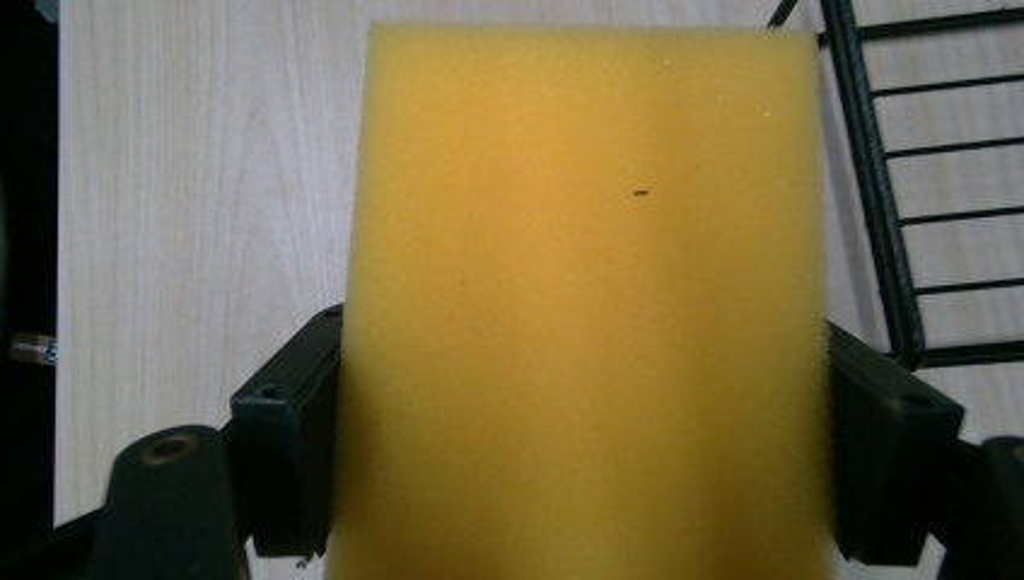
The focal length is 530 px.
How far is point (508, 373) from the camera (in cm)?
6.7
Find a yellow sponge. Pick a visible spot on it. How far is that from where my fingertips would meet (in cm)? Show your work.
Where the fingertips would meet: at (552, 320), depth: about 11.2 cm
Yellow sponge: at (580, 433), depth: about 6.7 cm
Forward = object depth - fingertip depth = 6.7 - 11.2 = -4.5 cm
Right of the fingertips: about 0.0 cm
Down from the fingertips: about 1.2 cm
Distance = sqrt(forward^2 + right^2 + down^2) = sqrt((-4.5)^2 + 0.0^2 + 1.2^2) = 4.7 cm
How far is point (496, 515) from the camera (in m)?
0.07
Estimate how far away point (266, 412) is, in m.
0.06
